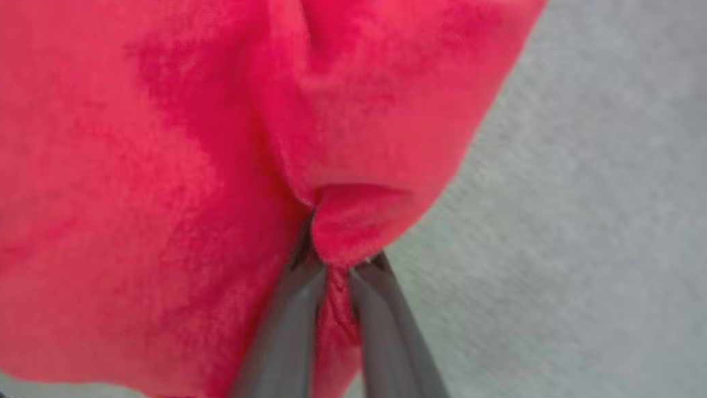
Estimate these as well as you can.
The depth of the point at x=588, y=208 is five inches.
The depth of the point at x=499, y=350 is six inches.
The depth of the point at x=692, y=356 is seven inches.
The depth of the point at x=517, y=240 is five inches.
The depth of the point at x=499, y=172 is five inches.
The depth of the point at x=701, y=199 is six inches.
As the crow flies, the point at x=701, y=199 to the point at x=499, y=350 is five inches.
The point at x=628, y=386 sits six inches from the camera.
